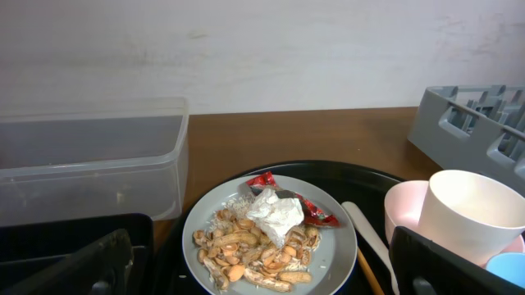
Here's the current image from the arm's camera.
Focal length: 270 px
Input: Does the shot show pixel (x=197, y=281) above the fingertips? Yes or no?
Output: No
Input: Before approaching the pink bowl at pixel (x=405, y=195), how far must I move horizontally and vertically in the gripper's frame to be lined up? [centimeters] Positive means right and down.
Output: (+16.4, +11.1)
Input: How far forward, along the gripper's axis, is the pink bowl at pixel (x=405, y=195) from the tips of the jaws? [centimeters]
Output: 18.0
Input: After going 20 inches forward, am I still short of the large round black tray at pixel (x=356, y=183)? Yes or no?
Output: No
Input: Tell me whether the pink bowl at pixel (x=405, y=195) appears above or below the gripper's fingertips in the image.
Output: Above
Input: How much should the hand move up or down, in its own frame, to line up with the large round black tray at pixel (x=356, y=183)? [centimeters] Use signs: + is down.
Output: +14.7
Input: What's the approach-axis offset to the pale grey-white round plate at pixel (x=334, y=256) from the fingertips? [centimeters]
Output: 12.9
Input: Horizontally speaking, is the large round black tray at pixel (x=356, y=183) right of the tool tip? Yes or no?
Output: Yes
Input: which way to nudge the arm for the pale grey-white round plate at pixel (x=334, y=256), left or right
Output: right
